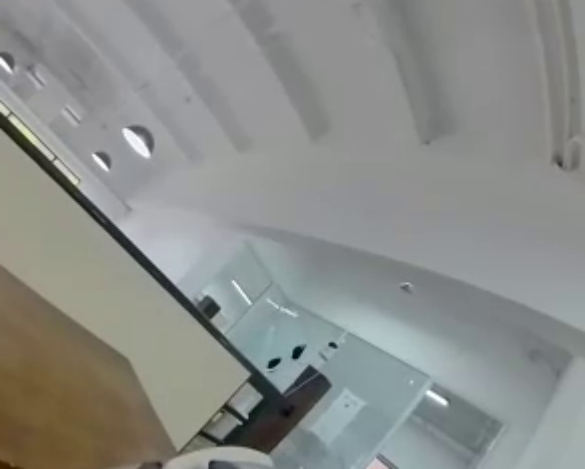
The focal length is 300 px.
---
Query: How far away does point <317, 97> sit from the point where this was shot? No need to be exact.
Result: about 3.8 metres
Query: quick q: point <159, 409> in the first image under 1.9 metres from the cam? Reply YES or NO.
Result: YES
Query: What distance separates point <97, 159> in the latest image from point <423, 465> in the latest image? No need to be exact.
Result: about 7.6 metres
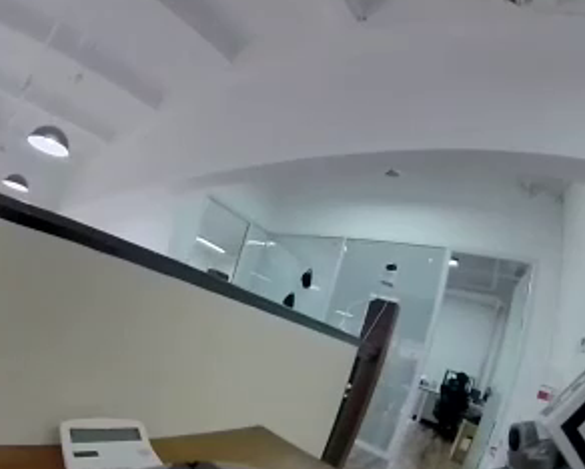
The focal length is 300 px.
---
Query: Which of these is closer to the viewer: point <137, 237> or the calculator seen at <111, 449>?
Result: the calculator seen at <111, 449>
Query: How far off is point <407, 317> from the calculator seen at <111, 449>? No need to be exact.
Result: about 3.5 metres
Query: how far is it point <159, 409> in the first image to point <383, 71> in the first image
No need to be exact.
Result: about 3.3 metres
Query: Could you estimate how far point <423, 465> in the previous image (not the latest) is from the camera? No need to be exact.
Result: about 3.4 metres
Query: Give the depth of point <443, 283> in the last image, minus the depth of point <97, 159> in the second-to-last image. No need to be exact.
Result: -1.9 metres
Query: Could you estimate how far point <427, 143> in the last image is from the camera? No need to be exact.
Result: about 2.1 metres
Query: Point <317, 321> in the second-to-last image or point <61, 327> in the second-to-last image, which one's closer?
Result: point <61, 327> in the second-to-last image
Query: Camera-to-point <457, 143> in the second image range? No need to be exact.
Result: about 2.0 metres
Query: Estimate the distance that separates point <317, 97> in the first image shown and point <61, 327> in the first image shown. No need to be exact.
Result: about 3.9 metres
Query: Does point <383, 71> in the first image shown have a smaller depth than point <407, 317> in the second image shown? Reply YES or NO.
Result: YES
